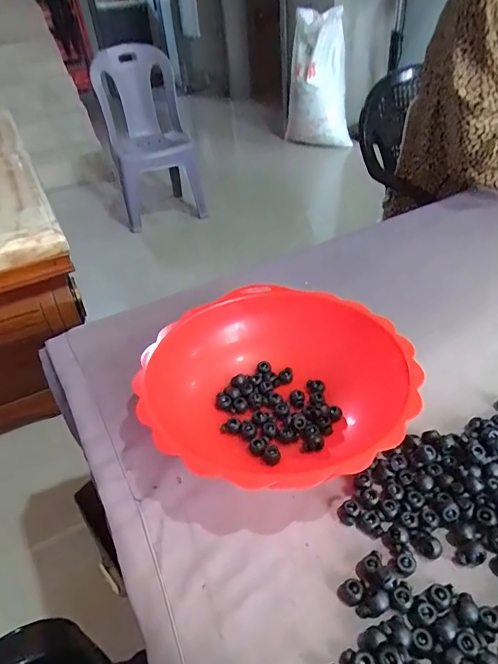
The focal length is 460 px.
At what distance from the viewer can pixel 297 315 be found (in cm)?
49.5

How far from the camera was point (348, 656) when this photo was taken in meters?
0.289

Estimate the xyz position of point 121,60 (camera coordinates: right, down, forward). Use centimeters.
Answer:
(-60.0, -127.3, 216.3)

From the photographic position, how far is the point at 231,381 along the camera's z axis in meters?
0.478

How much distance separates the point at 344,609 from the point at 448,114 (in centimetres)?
86.4

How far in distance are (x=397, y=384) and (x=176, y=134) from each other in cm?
249.6

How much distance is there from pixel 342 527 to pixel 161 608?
0.480 ft

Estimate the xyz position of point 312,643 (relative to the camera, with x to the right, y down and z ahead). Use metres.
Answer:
(0.041, 0.201, 0.298)

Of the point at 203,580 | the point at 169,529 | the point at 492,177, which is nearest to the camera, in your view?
the point at 203,580

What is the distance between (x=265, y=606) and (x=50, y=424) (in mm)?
1074

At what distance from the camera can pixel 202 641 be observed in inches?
12.03

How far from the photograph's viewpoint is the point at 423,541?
1.114 ft

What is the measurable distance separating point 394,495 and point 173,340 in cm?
24.3

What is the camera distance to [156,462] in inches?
16.39

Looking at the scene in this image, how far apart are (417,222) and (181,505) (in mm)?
659

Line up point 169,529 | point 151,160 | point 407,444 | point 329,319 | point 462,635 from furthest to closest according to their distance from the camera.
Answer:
point 151,160
point 329,319
point 407,444
point 169,529
point 462,635

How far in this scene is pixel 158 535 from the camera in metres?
0.364

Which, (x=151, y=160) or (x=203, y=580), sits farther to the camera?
(x=151, y=160)

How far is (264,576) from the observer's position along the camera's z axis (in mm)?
337

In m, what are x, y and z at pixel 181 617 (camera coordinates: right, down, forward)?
(-0.046, 0.197, 0.317)

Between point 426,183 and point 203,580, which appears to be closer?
point 203,580

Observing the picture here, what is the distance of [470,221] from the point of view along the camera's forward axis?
31.09 inches

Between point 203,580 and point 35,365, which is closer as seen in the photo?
point 203,580
